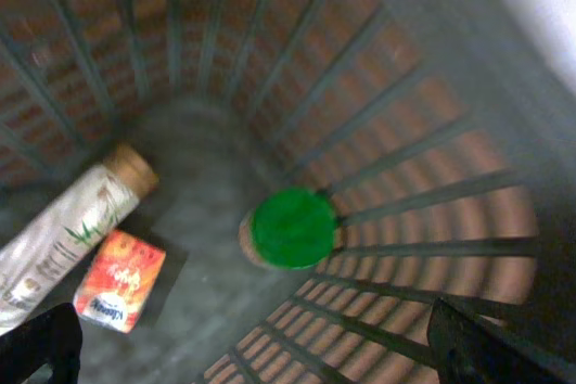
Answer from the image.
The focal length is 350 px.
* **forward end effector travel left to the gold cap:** 21.9 centimetres
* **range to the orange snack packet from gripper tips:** 24.3 centimetres
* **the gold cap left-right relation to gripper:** left
